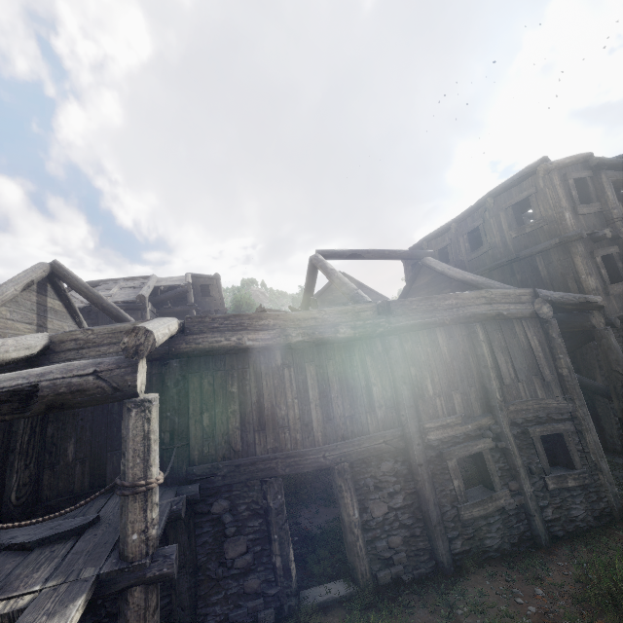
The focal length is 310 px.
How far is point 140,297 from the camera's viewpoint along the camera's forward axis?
1830 centimetres

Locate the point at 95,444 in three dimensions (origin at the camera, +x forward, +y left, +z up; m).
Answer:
(5.53, 3.83, -2.36)

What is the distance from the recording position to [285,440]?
20.6ft

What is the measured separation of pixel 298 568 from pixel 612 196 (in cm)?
1492

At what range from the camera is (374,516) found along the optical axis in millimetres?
6262

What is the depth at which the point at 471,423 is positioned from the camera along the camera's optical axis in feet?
23.9

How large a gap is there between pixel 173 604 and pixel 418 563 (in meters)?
4.62

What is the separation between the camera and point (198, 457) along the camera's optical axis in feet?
19.3

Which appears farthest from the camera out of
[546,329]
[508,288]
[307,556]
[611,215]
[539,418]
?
[611,215]

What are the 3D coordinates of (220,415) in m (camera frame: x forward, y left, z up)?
(6.12, 1.79, -2.04)

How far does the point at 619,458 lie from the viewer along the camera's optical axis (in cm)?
1083

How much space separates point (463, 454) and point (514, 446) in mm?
1365

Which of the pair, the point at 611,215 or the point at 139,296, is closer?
the point at 611,215

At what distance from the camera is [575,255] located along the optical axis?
32.9 feet

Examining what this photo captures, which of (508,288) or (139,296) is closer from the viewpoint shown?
(508,288)

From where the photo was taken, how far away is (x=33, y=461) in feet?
17.2

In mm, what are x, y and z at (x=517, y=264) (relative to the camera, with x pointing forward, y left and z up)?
(11938, -7890, 1809)

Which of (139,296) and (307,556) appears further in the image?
(139,296)

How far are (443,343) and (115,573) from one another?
714 centimetres

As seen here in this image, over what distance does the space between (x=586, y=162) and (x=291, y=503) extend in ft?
50.6

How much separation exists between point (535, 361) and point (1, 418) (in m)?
10.4

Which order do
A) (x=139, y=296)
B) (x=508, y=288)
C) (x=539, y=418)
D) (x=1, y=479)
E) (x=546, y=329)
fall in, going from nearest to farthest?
(x=1, y=479) → (x=539, y=418) → (x=546, y=329) → (x=508, y=288) → (x=139, y=296)

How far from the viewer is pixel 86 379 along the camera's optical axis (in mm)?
3764
